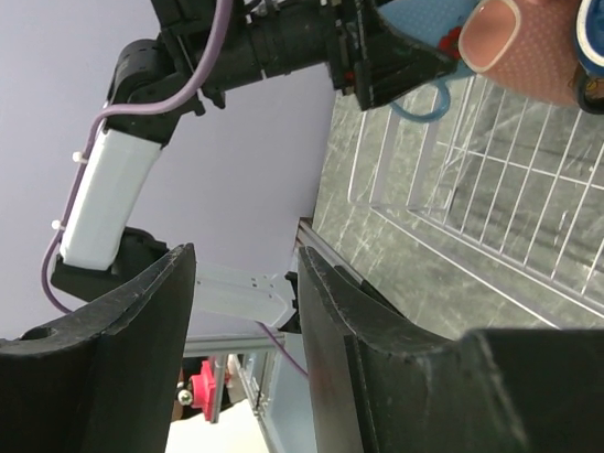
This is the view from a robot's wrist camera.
How much farther forward along the gripper's pointing direction is the terracotta mug @ x=517, y=36 than the fingertips?
Options: 179 mm | 103 mm | 59 mm
Answer: 179 mm
For the terracotta mug @ x=517, y=36, what's the left/right correction for the gripper?
Options: left by 171 mm | right by 171 mm
Answer: right by 171 mm
